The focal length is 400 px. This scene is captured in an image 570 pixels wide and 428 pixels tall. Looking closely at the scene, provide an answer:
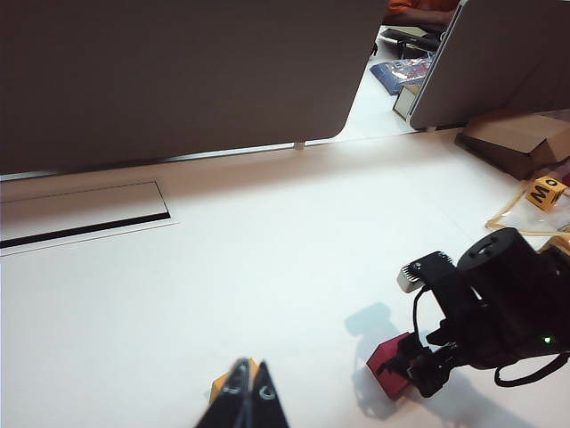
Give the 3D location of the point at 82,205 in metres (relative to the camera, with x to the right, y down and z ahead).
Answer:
(-0.332, -0.015, 0.642)

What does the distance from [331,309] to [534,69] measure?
0.90m

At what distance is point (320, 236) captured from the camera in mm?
705

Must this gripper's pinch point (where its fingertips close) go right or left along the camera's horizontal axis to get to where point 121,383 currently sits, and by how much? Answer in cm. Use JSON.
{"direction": "left", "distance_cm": 18.5}

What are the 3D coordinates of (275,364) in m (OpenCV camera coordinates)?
(-0.022, 0.190, 0.518)

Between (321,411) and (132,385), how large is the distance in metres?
0.22

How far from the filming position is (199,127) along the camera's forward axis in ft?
2.34

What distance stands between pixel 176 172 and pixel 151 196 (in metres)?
0.08

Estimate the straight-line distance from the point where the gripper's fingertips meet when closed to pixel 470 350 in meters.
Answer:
0.38

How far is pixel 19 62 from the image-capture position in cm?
50.9

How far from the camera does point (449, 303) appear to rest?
16.92 inches

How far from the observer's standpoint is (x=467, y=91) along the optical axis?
1.00 m

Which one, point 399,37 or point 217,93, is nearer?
point 217,93

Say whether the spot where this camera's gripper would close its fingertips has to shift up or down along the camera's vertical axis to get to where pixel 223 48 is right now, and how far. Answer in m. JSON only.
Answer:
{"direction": "up", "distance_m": 0.291}

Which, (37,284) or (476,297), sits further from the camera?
(37,284)

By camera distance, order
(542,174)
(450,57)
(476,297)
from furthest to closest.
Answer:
1. (542,174)
2. (450,57)
3. (476,297)

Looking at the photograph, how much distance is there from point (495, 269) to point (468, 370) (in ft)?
0.94

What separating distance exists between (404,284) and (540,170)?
0.72 m

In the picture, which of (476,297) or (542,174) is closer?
(476,297)

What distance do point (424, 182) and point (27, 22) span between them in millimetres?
757

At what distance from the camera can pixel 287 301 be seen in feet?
1.94

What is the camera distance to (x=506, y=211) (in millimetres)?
881

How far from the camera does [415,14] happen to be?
169.7 centimetres

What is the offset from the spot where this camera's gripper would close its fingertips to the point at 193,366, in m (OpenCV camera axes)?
(-0.111, 0.146, 0.398)

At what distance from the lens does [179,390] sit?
18.47 inches

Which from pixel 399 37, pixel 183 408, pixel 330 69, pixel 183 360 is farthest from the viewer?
pixel 399 37

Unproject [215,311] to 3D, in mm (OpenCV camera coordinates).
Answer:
(-105, 132, 555)
